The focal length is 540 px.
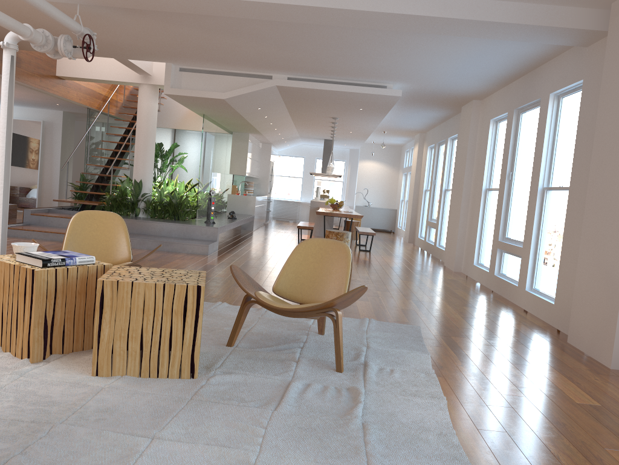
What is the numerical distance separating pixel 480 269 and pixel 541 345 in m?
3.27

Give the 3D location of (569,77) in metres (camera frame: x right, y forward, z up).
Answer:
(2.56, 5.28, 1.53)

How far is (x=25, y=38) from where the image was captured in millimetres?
4821

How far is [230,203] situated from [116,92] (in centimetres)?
345

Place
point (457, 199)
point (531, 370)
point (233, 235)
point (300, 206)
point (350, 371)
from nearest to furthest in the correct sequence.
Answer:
1. point (350, 371)
2. point (531, 370)
3. point (457, 199)
4. point (233, 235)
5. point (300, 206)

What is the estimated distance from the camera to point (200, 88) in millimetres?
7848

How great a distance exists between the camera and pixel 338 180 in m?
17.8

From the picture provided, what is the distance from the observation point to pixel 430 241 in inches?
454

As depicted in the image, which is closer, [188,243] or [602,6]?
[602,6]

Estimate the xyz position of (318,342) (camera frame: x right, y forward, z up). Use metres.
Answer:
(0.06, 3.82, -0.78)

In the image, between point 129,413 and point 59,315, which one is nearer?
point 129,413

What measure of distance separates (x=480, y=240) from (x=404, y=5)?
4.30 metres

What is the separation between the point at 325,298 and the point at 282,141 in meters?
11.7

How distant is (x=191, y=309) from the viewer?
2874 millimetres

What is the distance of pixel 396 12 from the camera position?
452cm

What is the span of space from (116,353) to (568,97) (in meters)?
5.00

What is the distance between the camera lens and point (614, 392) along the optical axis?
132 inches

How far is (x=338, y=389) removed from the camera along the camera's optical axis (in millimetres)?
2946

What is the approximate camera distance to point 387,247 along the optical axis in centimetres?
1168

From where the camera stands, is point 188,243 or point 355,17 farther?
point 188,243

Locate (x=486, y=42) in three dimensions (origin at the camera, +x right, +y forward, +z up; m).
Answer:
(1.77, 5.35, 1.90)

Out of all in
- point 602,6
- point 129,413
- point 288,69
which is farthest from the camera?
point 288,69

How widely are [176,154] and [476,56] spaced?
8993 millimetres
